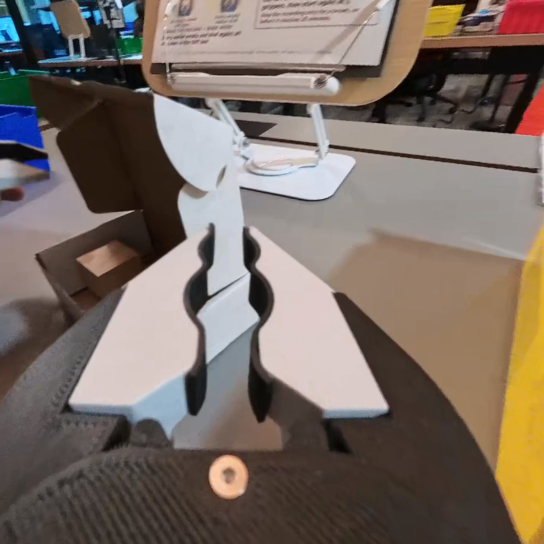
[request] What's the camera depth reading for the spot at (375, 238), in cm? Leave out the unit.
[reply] 35.9
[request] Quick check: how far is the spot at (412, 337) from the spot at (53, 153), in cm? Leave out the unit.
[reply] 69.2
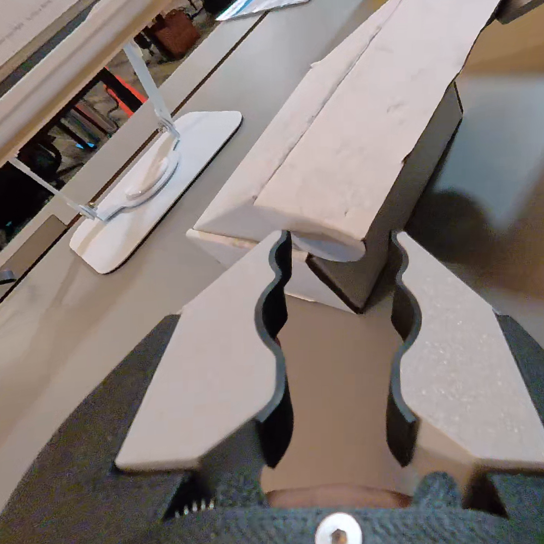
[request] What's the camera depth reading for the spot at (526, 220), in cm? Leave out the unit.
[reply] 17.0
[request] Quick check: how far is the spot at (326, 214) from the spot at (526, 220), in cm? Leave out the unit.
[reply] 11.1
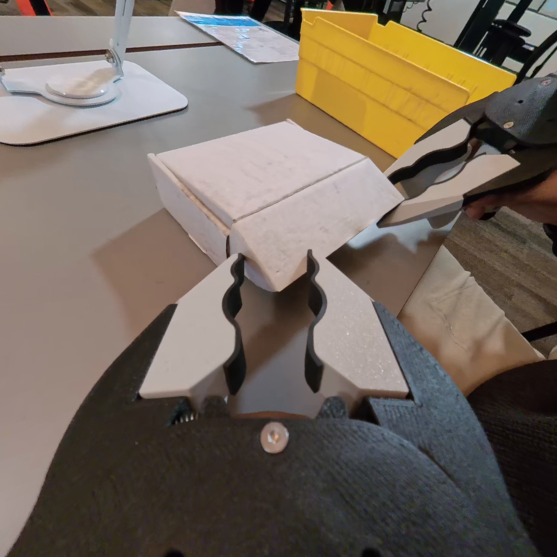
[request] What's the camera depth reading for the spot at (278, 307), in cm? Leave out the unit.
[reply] 19.2
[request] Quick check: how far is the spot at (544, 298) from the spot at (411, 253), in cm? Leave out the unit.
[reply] 174.1
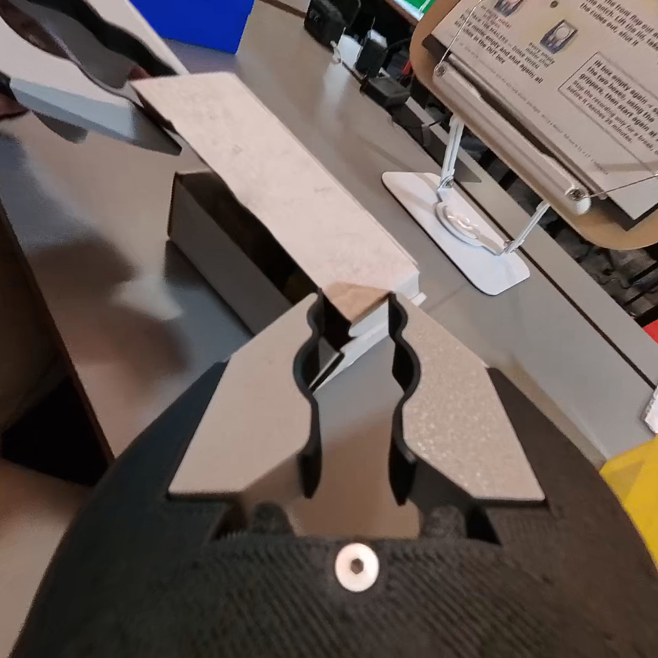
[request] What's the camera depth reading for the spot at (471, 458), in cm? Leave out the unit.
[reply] 6.7
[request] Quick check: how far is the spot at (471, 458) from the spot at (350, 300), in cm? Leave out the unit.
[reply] 8.7
